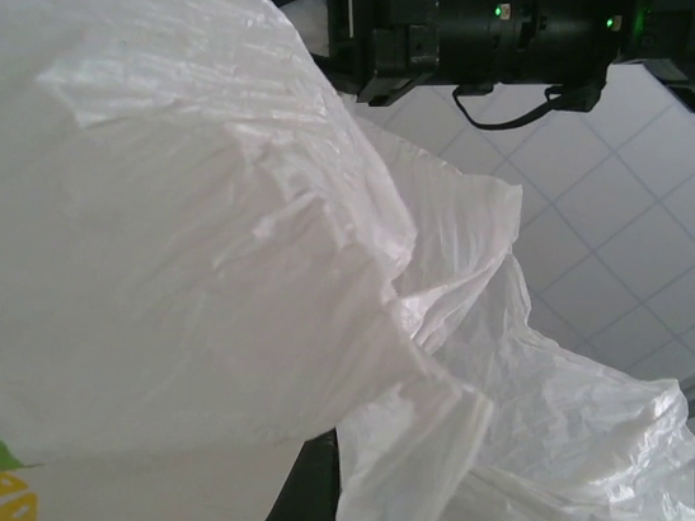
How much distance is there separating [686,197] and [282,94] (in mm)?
550

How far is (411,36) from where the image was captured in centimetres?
21.2

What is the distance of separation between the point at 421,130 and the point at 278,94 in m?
0.401

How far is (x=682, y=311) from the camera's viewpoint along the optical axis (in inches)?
24.78

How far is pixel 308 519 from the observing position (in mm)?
59

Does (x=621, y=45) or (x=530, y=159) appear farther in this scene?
(x=530, y=159)

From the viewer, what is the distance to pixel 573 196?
1.931ft

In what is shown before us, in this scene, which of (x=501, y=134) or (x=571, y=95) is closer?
(x=571, y=95)

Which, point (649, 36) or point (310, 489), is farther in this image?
point (649, 36)

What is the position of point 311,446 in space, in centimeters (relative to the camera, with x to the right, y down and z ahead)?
(-0.6, 3.0, 7.8)

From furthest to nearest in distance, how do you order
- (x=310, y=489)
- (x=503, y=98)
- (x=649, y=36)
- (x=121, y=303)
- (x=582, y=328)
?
(x=582, y=328) > (x=503, y=98) > (x=649, y=36) > (x=121, y=303) > (x=310, y=489)

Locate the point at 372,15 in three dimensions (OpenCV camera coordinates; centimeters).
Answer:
(1.1, -11.1, 22.8)

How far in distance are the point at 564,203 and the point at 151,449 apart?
1.799ft

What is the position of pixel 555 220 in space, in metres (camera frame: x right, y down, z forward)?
(0.250, -0.048, 0.604)

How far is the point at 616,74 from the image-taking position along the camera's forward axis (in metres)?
0.527

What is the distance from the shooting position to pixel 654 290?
0.623 m

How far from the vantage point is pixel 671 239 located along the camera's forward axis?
59.3cm

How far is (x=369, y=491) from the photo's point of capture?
6.5cm

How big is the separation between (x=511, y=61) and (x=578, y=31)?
0.108 feet

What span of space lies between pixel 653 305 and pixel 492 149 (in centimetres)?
29.1

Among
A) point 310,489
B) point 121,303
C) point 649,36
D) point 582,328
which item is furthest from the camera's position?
point 582,328

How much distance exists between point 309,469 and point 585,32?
0.252 meters

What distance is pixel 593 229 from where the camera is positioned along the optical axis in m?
0.602
